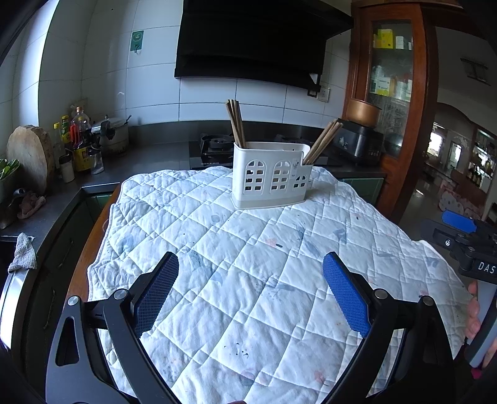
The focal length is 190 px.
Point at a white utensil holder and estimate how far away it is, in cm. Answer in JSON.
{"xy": [270, 174], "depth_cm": 41.8}
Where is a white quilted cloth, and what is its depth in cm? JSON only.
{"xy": [251, 323], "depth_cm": 21.3}
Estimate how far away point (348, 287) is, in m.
0.077
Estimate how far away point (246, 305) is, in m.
0.237
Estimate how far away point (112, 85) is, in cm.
72.5
